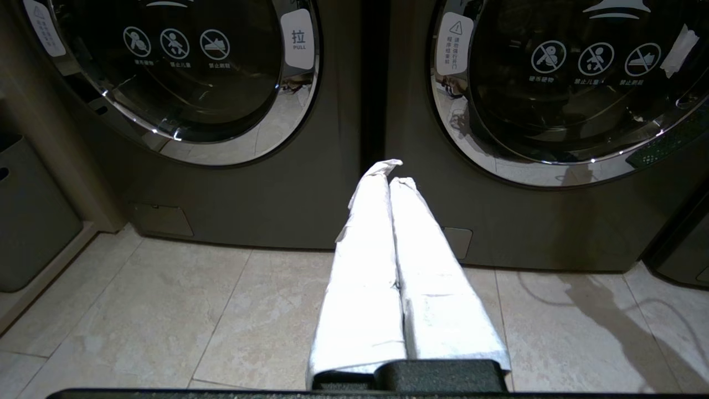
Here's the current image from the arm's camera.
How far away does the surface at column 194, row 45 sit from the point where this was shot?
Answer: Somewhere near 66.6 centimetres.
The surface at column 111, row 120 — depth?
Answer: Around 77.5 centimetres.
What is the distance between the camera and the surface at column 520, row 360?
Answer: I'd estimate 78.2 centimetres.
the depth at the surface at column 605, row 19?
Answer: It's roughly 55.9 centimetres from the lens.
